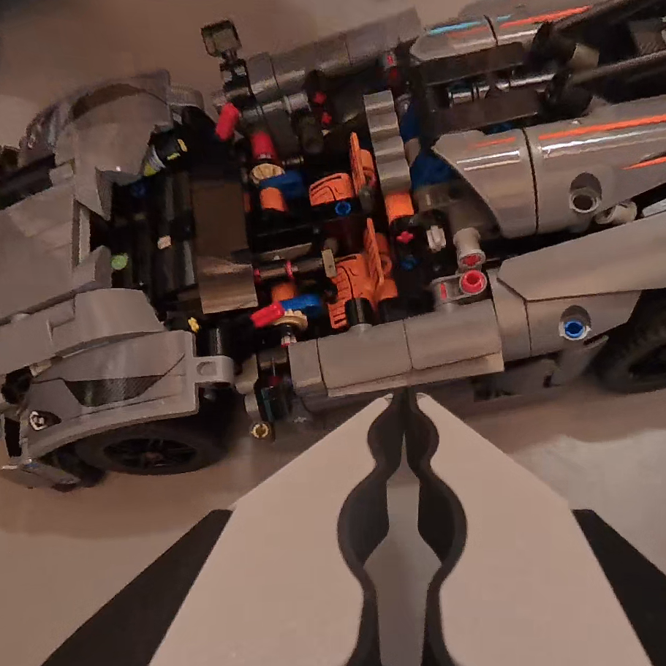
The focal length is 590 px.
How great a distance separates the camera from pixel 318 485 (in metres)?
0.097

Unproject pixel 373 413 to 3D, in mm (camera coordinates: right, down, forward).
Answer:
(9, 18, 119)

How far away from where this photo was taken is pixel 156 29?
1.014 feet

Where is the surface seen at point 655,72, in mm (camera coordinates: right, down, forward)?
(77, -58, 145)

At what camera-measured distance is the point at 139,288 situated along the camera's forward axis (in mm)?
193

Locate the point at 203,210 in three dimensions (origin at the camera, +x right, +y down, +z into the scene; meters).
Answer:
(-0.036, -0.032, 0.193)

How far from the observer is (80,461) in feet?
0.636

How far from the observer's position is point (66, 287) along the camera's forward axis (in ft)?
0.596

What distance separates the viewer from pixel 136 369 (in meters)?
0.166

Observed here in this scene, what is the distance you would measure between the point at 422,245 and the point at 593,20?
6.5cm

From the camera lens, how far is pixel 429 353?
0.504 ft

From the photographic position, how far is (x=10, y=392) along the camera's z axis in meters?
0.189

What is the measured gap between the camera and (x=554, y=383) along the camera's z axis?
175 mm
